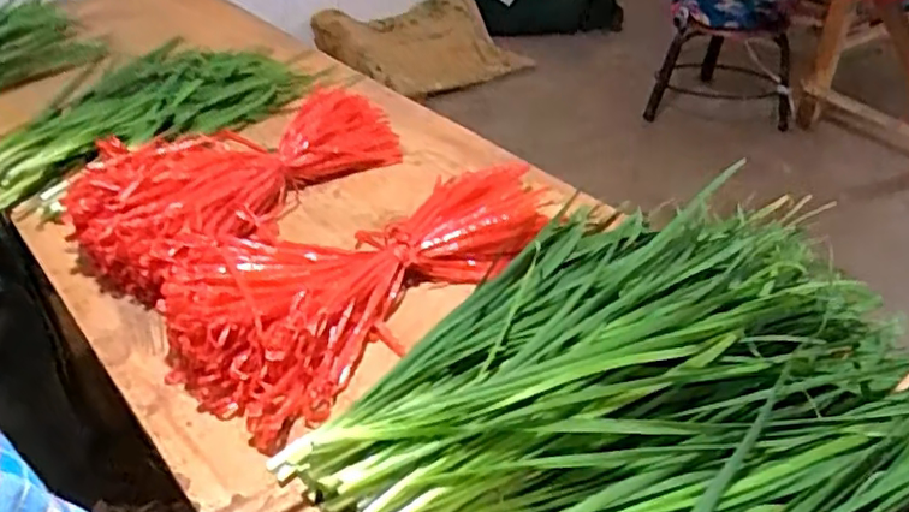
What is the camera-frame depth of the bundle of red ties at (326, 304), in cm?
64.6
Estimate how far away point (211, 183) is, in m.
0.710
